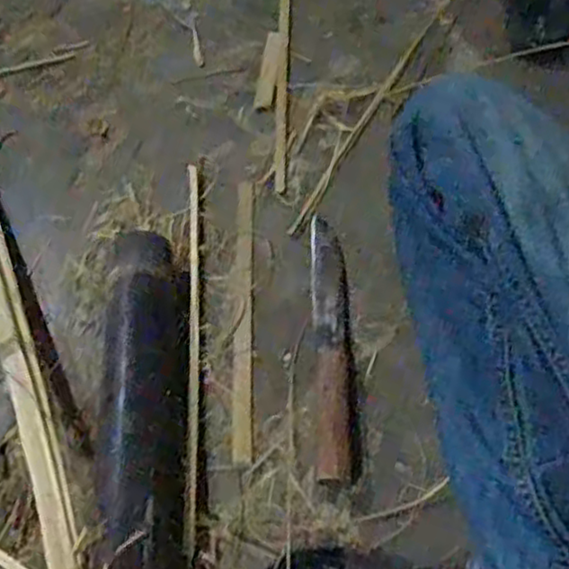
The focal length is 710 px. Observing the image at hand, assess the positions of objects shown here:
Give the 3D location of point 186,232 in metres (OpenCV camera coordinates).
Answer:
(-0.113, -0.060, 0.816)

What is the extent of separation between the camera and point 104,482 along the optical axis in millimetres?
601

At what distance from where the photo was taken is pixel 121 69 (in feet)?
3.171

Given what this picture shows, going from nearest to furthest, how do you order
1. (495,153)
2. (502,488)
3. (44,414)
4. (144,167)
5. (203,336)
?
1. (495,153)
2. (502,488)
3. (44,414)
4. (203,336)
5. (144,167)

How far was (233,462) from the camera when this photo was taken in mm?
687

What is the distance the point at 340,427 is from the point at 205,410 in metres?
0.135

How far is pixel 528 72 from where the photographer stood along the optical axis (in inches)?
37.05

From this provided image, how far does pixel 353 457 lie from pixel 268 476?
0.273ft

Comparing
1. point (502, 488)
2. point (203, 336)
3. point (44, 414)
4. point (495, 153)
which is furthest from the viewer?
point (203, 336)

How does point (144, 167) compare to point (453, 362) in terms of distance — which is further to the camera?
point (144, 167)

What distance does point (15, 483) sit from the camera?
0.686 meters

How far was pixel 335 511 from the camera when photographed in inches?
25.86

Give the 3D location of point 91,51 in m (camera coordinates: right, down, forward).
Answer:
(-0.272, -0.328, 0.989)

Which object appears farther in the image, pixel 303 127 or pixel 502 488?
pixel 303 127

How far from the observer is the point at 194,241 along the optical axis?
0.810 m

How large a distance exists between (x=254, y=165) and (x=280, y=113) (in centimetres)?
9.0

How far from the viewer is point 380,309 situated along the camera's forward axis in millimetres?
764

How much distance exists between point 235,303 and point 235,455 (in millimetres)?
165

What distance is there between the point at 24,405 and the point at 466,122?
46.1 cm

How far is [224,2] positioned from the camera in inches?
44.31

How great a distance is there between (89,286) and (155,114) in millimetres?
267

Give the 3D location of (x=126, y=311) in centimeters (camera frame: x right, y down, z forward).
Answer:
(-16.0, 2.7, 71.7)

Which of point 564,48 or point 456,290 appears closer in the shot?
point 456,290
